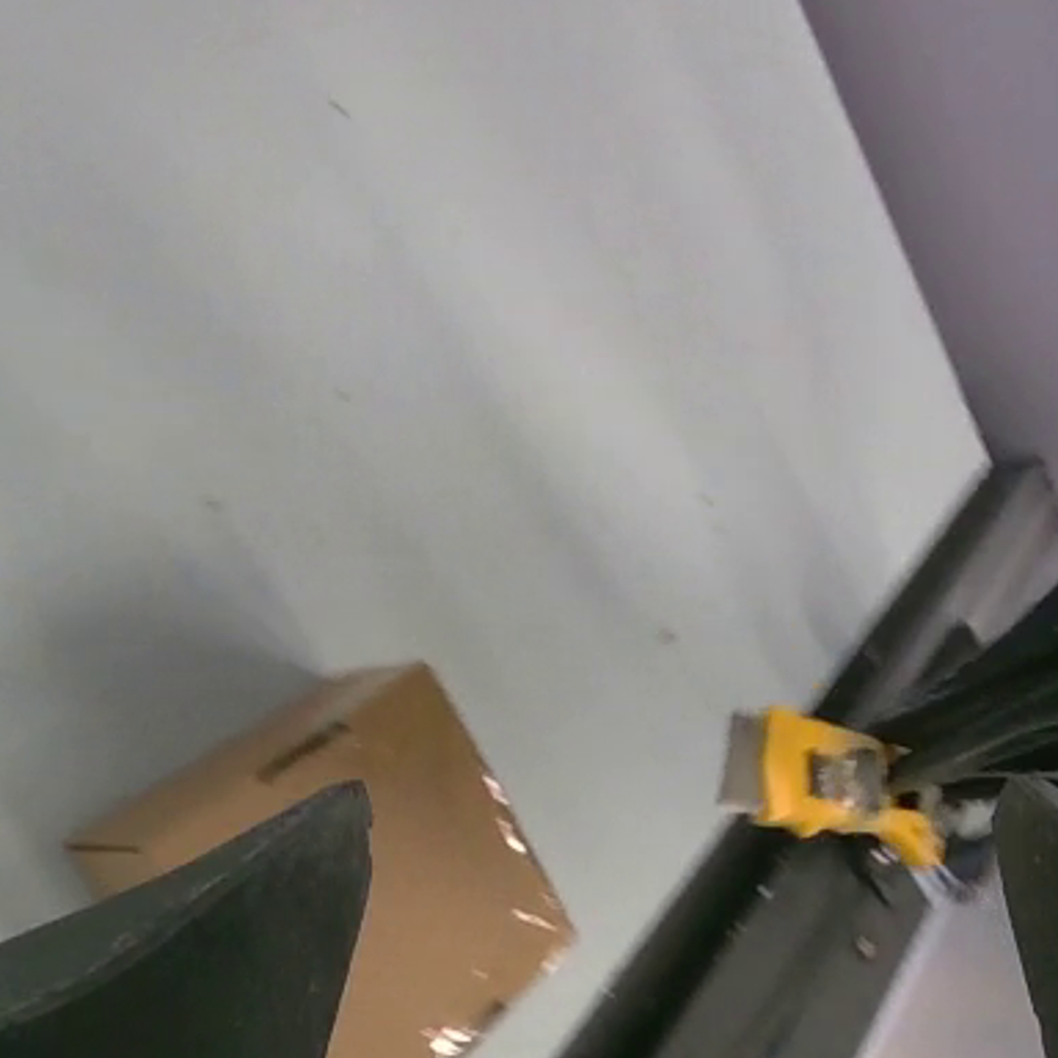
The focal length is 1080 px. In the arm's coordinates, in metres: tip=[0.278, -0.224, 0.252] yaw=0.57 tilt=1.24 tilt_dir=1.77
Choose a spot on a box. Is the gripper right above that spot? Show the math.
Box: at (464, 927)
Where the gripper would land: (118, 827)
Gap right in the picture: about 0.093 m
Gap up in the picture: about -0.030 m
Picture right, in the arm's axes = (cos(yaw), sin(yaw)) = (cos(0.57), sin(0.57)) = (0.842, 0.540)
Picture up, in the arm's axes = (-sin(yaw), cos(yaw)) = (-0.540, 0.842)
Move = gap right * picture right + gap up * picture up = 0.093 * (0.842, 0.540) + (-0.030) * (-0.540, 0.842) = (0.095, 0.025) m
Target = tip + move = (0.278, -0.224) + (0.095, 0.025) = (0.373, -0.199) m
Distance to move = sqrt(0.095^2 + 0.025^2) = 0.098 m
Lined up (within 0.02 m)? 0.098 >= 0.02, so no
